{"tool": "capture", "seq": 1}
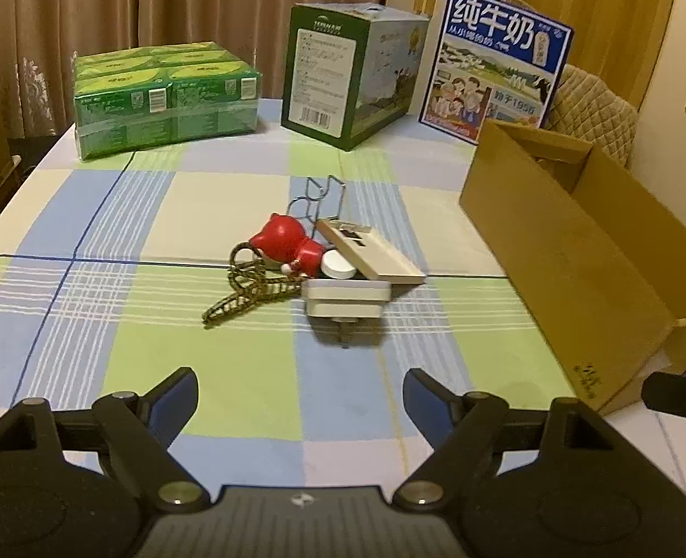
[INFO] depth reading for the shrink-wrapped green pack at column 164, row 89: 45.8 cm
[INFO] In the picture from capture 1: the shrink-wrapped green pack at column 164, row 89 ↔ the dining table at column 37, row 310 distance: 32.6 cm
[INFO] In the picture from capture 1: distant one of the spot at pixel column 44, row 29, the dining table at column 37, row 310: the spot at pixel column 44, row 29
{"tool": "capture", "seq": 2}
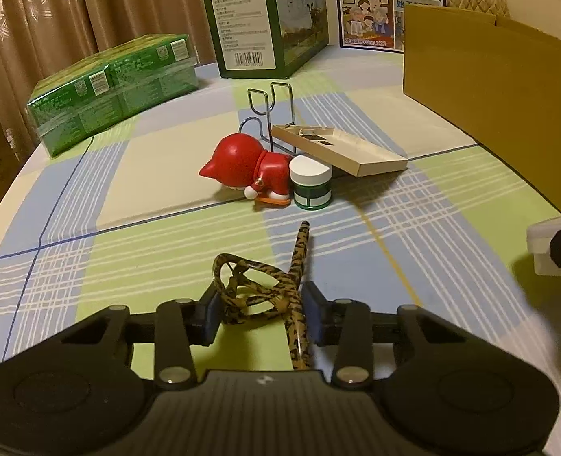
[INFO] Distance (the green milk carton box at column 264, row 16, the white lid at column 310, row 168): 30.5 cm
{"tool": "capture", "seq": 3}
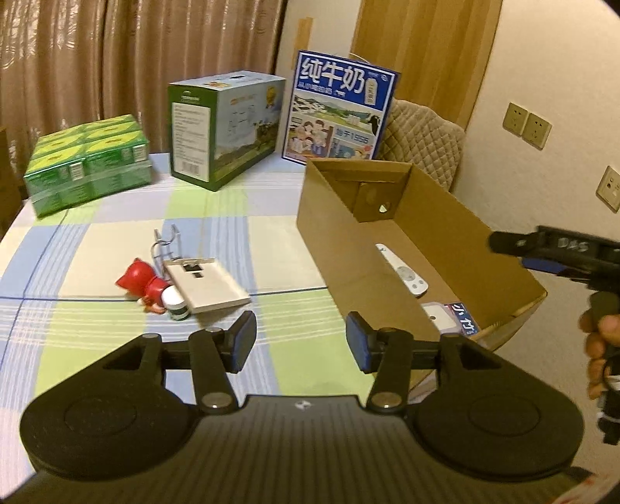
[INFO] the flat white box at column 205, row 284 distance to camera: 34.5 cm
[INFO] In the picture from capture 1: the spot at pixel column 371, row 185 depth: 53.3 cm
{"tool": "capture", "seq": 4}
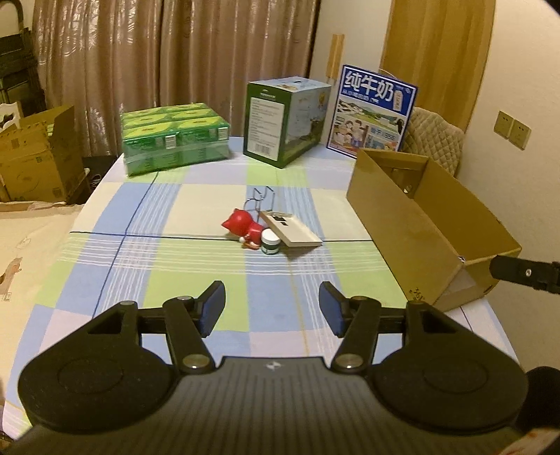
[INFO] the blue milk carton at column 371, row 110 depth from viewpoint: 66.1 cm
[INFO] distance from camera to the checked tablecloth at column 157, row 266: 37.4 cm
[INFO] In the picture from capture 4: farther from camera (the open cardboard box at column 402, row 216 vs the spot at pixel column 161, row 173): the spot at pixel column 161, row 173
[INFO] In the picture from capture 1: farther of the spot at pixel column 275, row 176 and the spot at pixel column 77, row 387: the spot at pixel column 275, row 176
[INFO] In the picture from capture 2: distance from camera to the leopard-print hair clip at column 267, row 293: 14.4 cm
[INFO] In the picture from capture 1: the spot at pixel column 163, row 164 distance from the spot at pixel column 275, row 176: 14.8 cm
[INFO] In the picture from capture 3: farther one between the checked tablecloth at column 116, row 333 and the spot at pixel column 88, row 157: the spot at pixel column 88, row 157
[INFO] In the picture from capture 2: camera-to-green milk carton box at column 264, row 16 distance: 36.2 cm
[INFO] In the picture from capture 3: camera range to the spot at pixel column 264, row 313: 35.3 cm
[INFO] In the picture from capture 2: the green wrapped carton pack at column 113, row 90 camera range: 35.3 cm
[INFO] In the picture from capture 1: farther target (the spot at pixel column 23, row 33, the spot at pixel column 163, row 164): the spot at pixel column 23, row 33
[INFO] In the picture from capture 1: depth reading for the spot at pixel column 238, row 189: 47.0 cm
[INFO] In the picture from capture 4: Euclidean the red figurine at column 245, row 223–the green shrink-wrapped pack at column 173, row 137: 29.2 cm
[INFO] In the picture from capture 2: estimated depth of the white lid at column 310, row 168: 21.1 cm
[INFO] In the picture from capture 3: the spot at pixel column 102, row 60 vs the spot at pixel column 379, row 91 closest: the spot at pixel column 379, row 91
